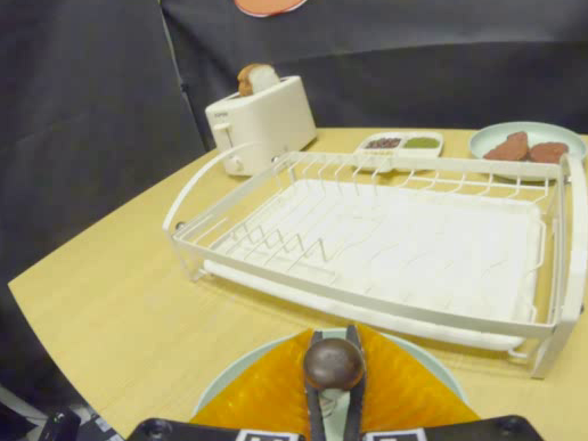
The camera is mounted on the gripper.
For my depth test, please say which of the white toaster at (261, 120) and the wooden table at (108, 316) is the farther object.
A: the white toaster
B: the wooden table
A
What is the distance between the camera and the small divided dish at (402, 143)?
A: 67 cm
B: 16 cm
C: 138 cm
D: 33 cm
A
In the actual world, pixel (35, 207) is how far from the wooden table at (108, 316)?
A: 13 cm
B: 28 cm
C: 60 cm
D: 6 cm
C
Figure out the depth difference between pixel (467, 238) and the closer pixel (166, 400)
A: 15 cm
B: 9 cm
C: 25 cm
B
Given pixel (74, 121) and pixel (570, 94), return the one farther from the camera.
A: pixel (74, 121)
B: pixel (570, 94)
A
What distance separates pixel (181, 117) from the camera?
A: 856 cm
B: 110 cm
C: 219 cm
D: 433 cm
B
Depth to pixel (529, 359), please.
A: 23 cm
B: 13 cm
A
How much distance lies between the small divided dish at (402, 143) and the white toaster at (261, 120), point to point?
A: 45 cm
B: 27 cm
B
